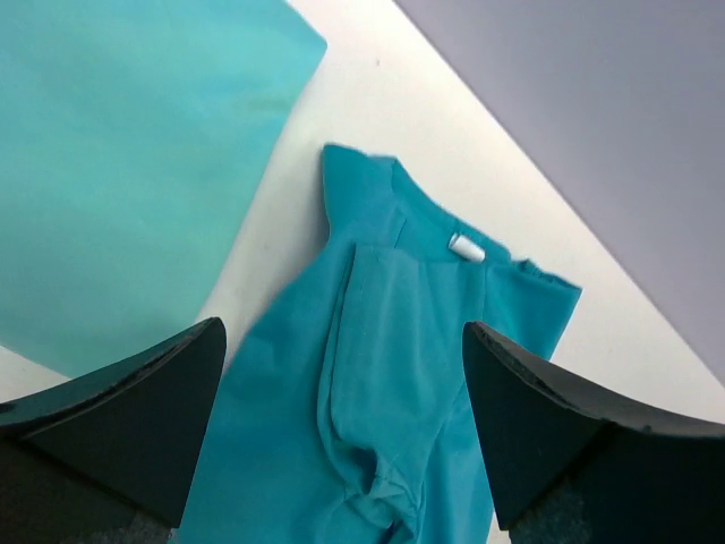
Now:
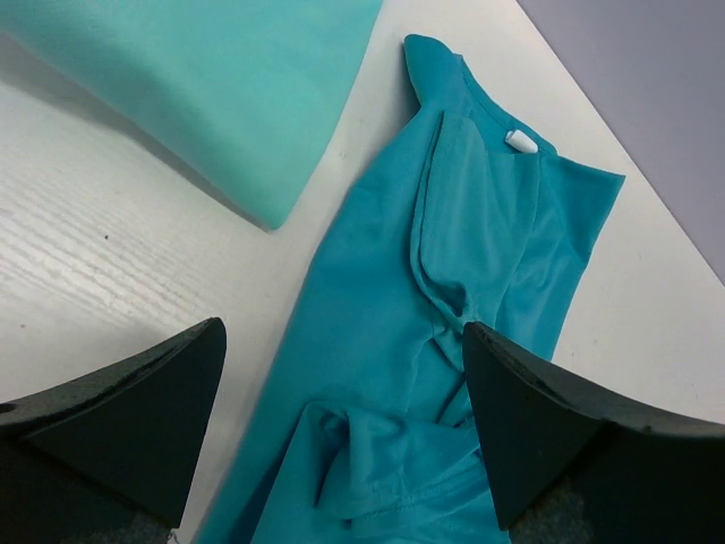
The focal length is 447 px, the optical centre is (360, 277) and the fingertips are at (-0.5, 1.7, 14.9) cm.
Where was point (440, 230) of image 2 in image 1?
[355, 374]
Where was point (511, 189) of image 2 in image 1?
[452, 304]
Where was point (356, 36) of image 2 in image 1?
[254, 149]
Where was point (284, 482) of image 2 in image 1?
out of view
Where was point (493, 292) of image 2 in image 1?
[424, 433]
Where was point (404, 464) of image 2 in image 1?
out of view
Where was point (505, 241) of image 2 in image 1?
[442, 370]
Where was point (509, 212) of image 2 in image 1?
[448, 332]
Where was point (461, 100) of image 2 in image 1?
[391, 211]
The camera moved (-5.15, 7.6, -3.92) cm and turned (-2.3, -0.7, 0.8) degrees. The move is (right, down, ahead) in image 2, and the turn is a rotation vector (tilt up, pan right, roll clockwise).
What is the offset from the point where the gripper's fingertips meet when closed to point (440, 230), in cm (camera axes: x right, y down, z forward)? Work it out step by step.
Match in image 1: (355, 374)
Lens distortion: small
Without the rotation = (355, 374) rotated by (2.3, 0.7, -0.8) degrees = (362, 355)
Shift in y = 355 - 230 = 125 px
Pixels from centre = 355 - 277 = 78 px
Depth = (focal length * move down - pixels from centre * move ahead) / shift = (447 * 7.6 - 78 * (-3.92)) / 125 = (3397.2 - (-305.76)) / 125 = 3702.96 / 125 = 29.6 cm
Right of the camera = (x - centre x) * depth / focal length = (440 - 360) * 29.6 / 447 = 5.3 cm
Down from the camera = (y - centre y) * depth / focal length = (230 - 277) * 29.6 / 447 = -3.1 cm
Offset = (right, down, depth) - fingertips = (5.3, -3.1, 29.6) - (-0.5, 1.7, 14.9) = (5.8, -4.8, 14.7) cm
Between the fingers? no
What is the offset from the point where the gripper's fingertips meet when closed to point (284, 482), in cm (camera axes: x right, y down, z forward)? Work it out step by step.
Match in image 1: out of view, so can't triangulate
Depth ~ 22.7 cm
Right of the camera = (x - centre x) * depth / focal length = (284 - 360) * 22.7 / 447 = -3.9 cm
Down from the camera = (y - centre y) * depth / focal length = (482 - 277) * 22.7 / 447 = 10.4 cm
Offset = (right, down, depth) - fingertips = (-3.9, 10.4, 22.7) - (-0.5, 1.7, 14.9) = (-3.4, 8.7, 7.8) cm
Between the fingers? no
